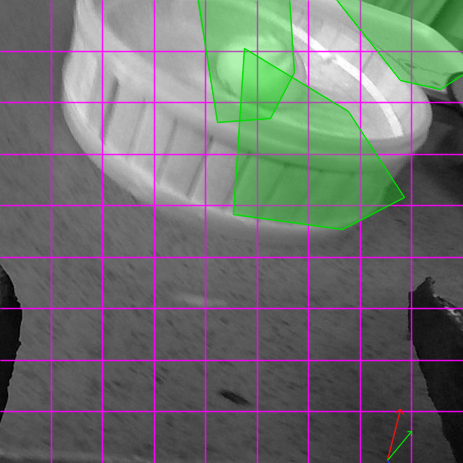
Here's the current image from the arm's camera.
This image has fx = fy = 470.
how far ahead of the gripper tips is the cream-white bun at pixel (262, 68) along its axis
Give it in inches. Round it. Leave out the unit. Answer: 8
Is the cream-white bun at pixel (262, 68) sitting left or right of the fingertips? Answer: right
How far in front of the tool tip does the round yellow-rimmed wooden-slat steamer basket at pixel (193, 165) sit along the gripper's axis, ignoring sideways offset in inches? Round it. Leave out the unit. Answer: 5
